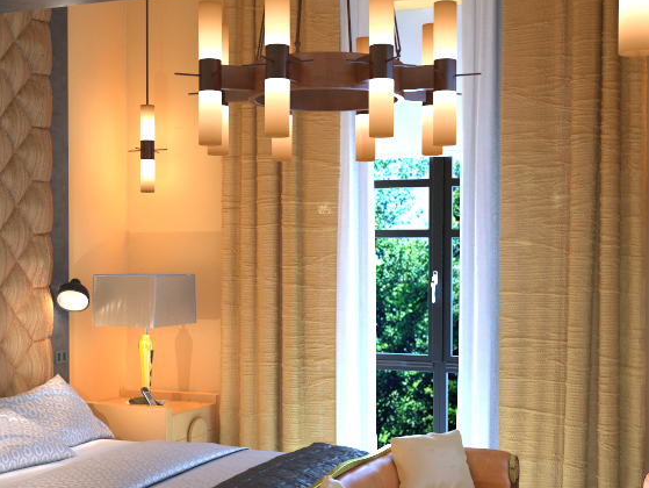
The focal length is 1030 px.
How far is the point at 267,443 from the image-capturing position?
5.98 meters

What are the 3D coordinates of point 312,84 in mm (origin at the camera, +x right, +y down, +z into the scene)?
(-43, -582, 3787)

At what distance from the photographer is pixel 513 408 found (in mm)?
5545

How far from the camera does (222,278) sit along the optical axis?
6130mm

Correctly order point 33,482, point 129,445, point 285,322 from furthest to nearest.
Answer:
point 285,322
point 129,445
point 33,482

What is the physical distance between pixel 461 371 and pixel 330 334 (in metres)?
0.78

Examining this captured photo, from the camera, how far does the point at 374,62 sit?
3621mm

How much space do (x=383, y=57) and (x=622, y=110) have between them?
221 cm

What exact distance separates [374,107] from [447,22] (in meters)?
0.52

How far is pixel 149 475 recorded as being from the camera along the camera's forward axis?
14.4ft

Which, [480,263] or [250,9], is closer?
[480,263]

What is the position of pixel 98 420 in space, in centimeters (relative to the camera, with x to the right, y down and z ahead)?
(-124, 96, 558)

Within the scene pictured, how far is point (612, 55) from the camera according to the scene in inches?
210

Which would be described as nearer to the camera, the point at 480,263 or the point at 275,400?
the point at 480,263

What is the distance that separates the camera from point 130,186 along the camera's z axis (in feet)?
21.7

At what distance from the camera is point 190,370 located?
643 cm

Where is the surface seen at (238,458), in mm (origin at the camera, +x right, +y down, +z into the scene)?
(-418, 1041, 4957)

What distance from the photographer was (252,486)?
4.11 meters

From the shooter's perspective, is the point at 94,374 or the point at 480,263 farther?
the point at 94,374

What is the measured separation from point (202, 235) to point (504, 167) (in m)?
1.95

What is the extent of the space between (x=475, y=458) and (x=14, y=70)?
3.10 meters

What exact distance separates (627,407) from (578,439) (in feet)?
0.98

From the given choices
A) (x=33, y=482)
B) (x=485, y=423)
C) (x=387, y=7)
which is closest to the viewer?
(x=387, y=7)
